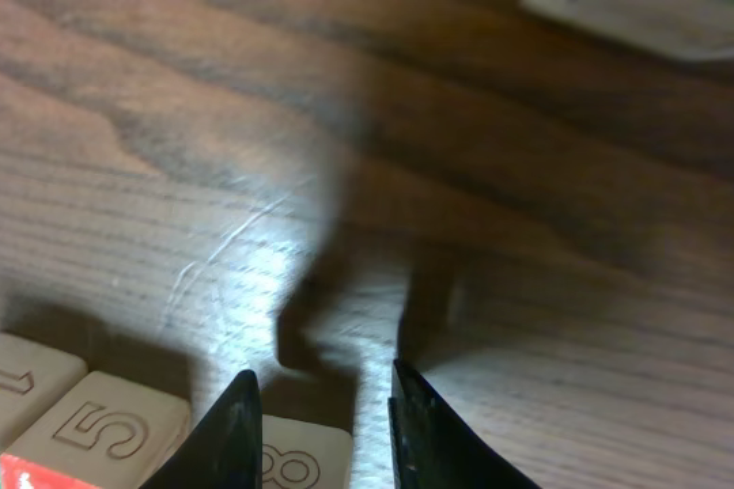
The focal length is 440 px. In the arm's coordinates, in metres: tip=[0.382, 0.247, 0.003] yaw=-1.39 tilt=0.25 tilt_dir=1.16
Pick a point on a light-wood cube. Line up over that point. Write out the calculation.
Light-wood cube: pixel (113, 429)
Spot straight below the gripper: (322, 374)
Offset right in the picture ≈ -0.047 m
Offset up in the picture ≈ -0.012 m
Picture right, in the arm's axes = (cos(yaw), sin(yaw)) = (cos(-1.39), sin(-1.39)) = (0.180, -0.984)
Picture up, in the arm's axes = (-sin(yaw), cos(yaw)) = (0.984, 0.180)
Move = offset right · picture right + offset up · picture up = -0.047 · (0.180, -0.984) + (-0.012) · (0.984, 0.180) = (-0.020, 0.044) m
New position = tip + move = (0.382, 0.247) + (-0.020, 0.044) = (0.362, 0.291) m
Length of the move = √((-0.020)² + 0.044²) = 0.048 m
Lined up before moving (within 0.02 m)? 0.048 ≥ 0.02, so no
